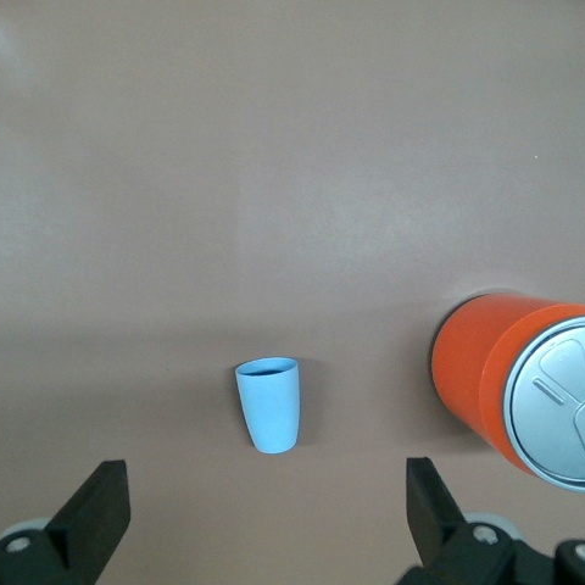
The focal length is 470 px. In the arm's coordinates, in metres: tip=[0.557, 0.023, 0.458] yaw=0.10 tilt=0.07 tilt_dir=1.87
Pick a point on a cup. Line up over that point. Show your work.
Cup: at (267, 380)
Where the gripper would land: (292, 322)
Error right in the picture ≈ -0.029 m
Error up in the picture ≈ -0.063 m
Picture right, in the arm's axes = (cos(yaw), sin(yaw)) = (cos(0.10), sin(0.10)) = (0.995, 0.100)
Picture up, in the arm's axes = (-sin(yaw), cos(yaw)) = (-0.100, 0.995)
Move = error right · picture right + error up · picture up = -0.029 · (0.995, 0.100) + (-0.063) · (-0.100, 0.995) = (-0.023, -0.066) m
Target = tip + move = (0.557, 0.023) + (-0.023, -0.066) = (0.534, -0.043) m
Length of the move = √((-0.023)² + (-0.066)²) = 0.070 m
Lined up already (within 0.02 m)? 0.070 ≥ 0.02, so no
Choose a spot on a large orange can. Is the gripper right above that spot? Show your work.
Large orange can: at (570, 390)
Where the gripper would land: (292, 322)
Error right in the picture ≈ 0.258 m
Error up in the picture ≈ -0.043 m
Picture right, in the arm's axes = (cos(yaw), sin(yaw)) = (cos(0.10), sin(0.10)) = (0.995, 0.100)
Picture up, in the arm's axes = (-sin(yaw), cos(yaw)) = (-0.100, 0.995)
Move = error right · picture right + error up · picture up = 0.258 · (0.995, 0.100) + (-0.043) · (-0.100, 0.995) = (0.261, -0.017) m
Target = tip + move = (0.557, 0.023) + (0.261, -0.017) = (0.818, 0.006) m
Length of the move = √(0.261² + (-0.017)²) = 0.262 m
Lined up (within 0.02 m)? 0.262 ≥ 0.02, so no
